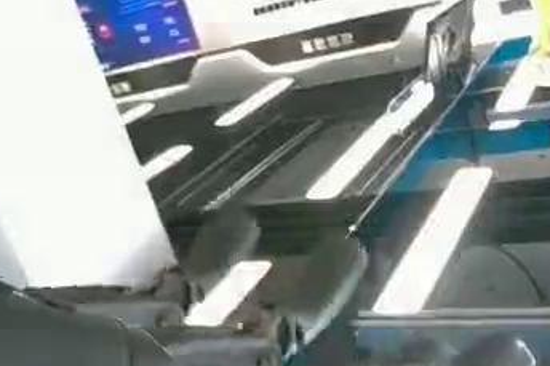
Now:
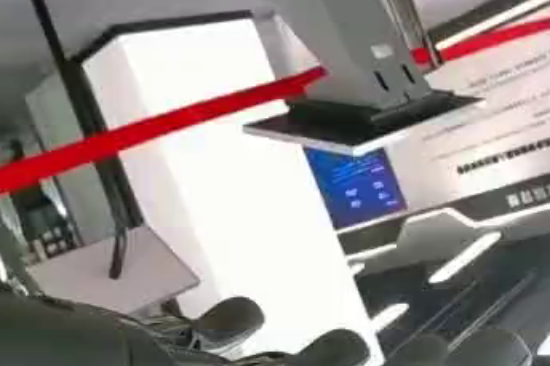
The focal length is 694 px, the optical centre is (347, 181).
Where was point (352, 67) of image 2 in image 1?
out of view
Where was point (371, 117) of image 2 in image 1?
out of view
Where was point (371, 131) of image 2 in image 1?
out of view
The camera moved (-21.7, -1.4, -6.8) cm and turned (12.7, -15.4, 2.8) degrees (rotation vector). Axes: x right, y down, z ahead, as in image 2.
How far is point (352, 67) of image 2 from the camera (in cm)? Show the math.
Match in image 1: out of view, so can't triangulate
Depth by eye ≈ 142.3 cm
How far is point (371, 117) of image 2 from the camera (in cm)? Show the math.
Match in image 1: out of view, so can't triangulate
Depth by eye ≈ 139.8 cm
